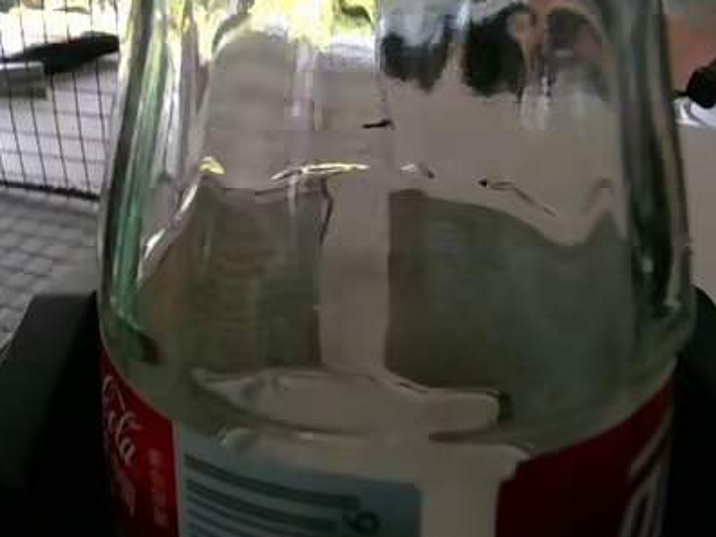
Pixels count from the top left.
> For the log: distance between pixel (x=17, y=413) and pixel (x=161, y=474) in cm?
1.6 centimetres
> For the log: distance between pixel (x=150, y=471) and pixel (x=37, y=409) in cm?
1.3 centimetres
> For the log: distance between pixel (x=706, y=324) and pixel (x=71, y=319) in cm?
6.5 centimetres
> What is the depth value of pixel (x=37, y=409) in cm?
6.3 centimetres
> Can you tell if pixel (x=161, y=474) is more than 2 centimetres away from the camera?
yes
